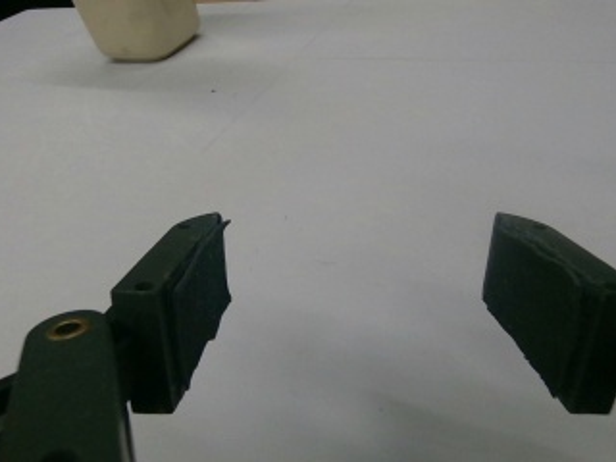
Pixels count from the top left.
<question>distance from camera to pixel (491, 166)?
[A] 99 millimeters [B] 198 millimeters [C] 795 millimeters [D] 397 millimeters</question>
<answer>B</answer>
<question>What's the camera depth reading for pixel (214, 72)?
[A] 163 millimeters [B] 339 millimeters [C] 702 millimeters</question>
<answer>B</answer>
<question>does pixel (422, 395) sit closer to the lens than pixel (49, 124) does
[A] No [B] Yes</question>
<answer>B</answer>
<question>How far off is pixel (385, 131) from whoever took this picture?
[A] 117 millimeters [B] 29 millimeters [C] 235 millimeters [D] 59 millimeters</question>
<answer>C</answer>
<question>Estimate the depth separation of pixel (199, 56) relative to pixel (326, 258).
[A] 330 millimeters [B] 552 millimeters [C] 197 millimeters [D] 118 millimeters</question>
<answer>C</answer>
<question>Any idea how far pixel (326, 258) is from pixel (385, 131)?
[A] 46 millimeters [B] 98 millimeters</question>
<answer>B</answer>
<question>how far is pixel (49, 124) from pixel (422, 395) in real life
[A] 690 millimeters [B] 327 millimeters [C] 1455 millimeters [D] 155 millimeters</question>
<answer>B</answer>
